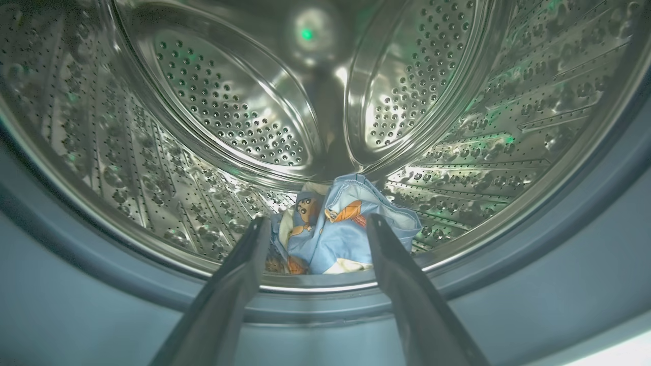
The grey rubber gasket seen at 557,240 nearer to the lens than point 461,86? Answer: yes
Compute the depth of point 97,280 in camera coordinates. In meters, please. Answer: Roughly 0.13 meters from the viewpoint.
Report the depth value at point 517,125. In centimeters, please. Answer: Close to 29 centimeters.
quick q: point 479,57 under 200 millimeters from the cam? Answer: no
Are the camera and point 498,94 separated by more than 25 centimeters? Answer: yes
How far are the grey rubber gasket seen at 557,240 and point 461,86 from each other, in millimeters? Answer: Straight line: 277 millimeters.
